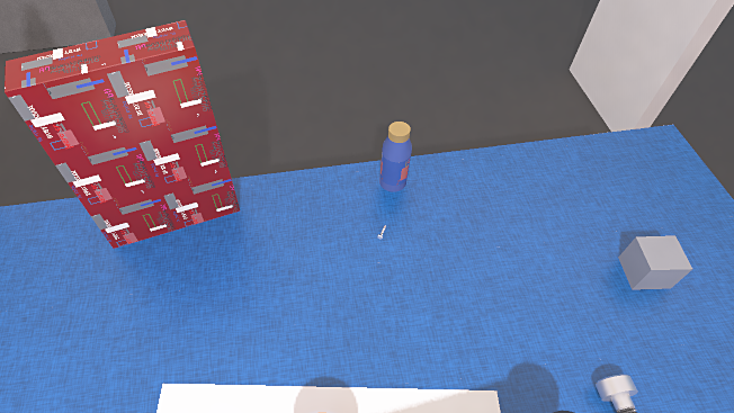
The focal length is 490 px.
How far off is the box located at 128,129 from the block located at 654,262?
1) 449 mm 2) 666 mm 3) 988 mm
2
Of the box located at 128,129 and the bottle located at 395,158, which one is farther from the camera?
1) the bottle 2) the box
1
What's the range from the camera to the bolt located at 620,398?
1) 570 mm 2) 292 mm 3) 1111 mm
1
